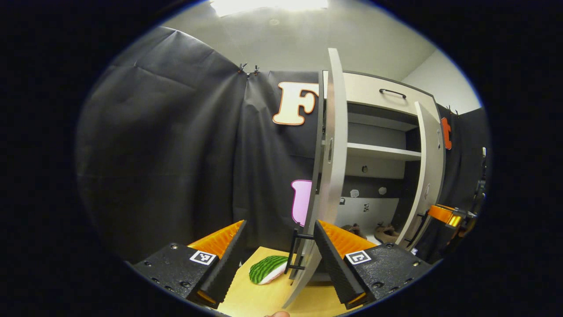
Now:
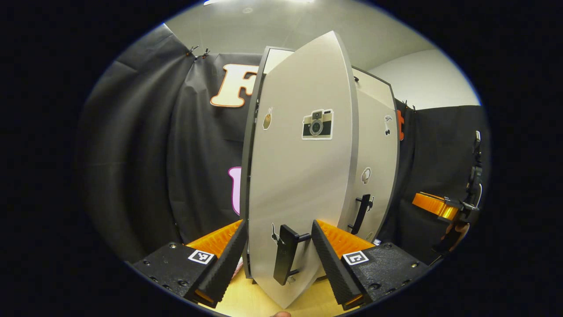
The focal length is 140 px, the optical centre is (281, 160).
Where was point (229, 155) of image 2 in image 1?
[292, 169]
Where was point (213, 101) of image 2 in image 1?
[274, 119]
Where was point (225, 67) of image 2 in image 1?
[280, 85]
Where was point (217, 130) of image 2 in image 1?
[281, 146]
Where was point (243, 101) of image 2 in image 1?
[303, 119]
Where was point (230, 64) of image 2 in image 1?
[283, 81]
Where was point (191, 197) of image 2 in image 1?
[253, 205]
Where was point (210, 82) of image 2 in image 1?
[268, 101]
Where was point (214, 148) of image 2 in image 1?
[279, 162]
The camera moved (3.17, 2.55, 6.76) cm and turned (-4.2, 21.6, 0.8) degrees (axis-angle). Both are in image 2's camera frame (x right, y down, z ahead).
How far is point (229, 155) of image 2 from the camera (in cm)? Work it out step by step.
Match in image 1: (292, 169)
Lens distortion: small
Without the rotation = (292, 169) rotated by (4.2, -21.6, -0.8) degrees = (238, 159)
Disparity in x = 238 - 229 = 9 px, too small to triangulate
Depth by eye ≈ 58.9 cm
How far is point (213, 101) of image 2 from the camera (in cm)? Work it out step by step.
Match in image 1: (274, 119)
Lens distortion: too large to triangulate
Depth by eye ≈ 55.2 cm
